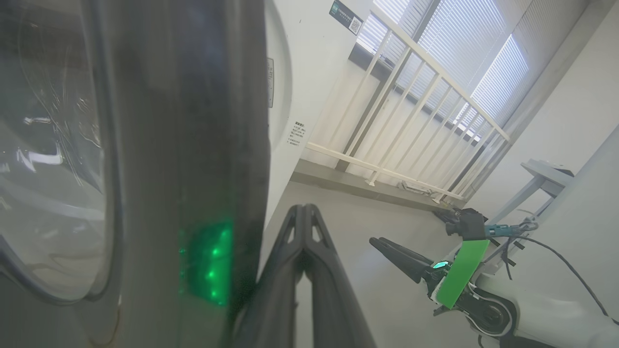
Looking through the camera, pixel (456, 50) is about 154.1 centimeters away.
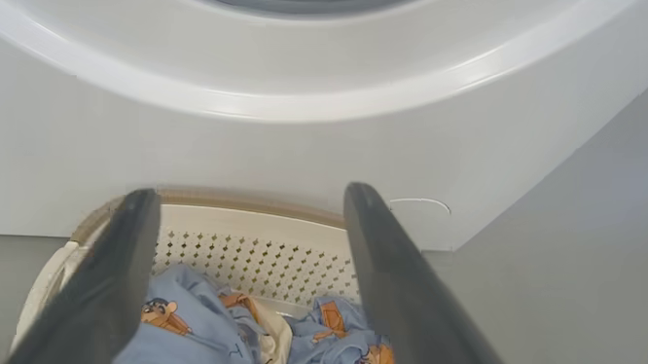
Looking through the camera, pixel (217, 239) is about 42.3 centimeters away.
